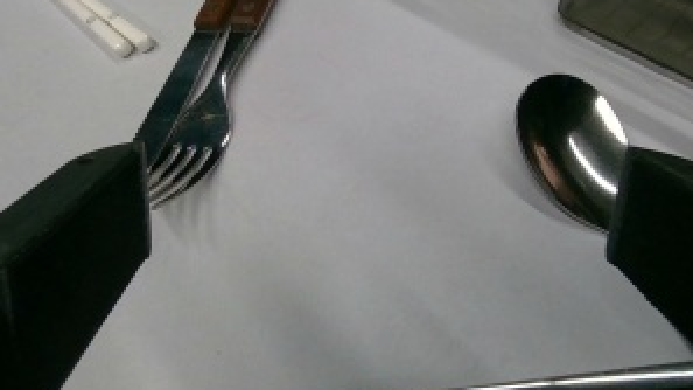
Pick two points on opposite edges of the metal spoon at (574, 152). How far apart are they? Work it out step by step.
True span ≈ 3.1 cm
Edge pixels: (539, 176), (619, 123)
Apparent span = √((619 - 539)² + (176 - 123)²) = 96 px
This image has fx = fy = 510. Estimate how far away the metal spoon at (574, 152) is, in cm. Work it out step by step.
Depth = focal length · true span / apparent span = 510 · 3.1 / 96 = 16.5 cm
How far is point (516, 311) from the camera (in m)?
0.137
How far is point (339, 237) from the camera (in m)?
0.160
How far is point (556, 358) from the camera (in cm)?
12.8
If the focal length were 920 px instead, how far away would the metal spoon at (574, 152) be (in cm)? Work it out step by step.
Depth = focal length · true span / apparent span = 920 · 3.1 / 96 = 29.7 cm
